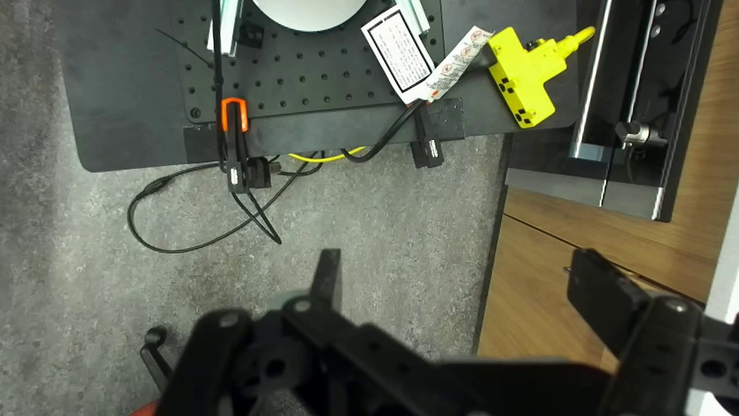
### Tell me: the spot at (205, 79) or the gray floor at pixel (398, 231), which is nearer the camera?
the spot at (205, 79)

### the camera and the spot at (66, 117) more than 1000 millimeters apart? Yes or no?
yes

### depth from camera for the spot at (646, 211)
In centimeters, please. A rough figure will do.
58 centimeters

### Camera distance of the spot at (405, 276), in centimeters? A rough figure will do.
134 centimeters

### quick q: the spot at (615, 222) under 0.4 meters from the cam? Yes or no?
no

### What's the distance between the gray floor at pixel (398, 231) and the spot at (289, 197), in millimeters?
355 millimeters

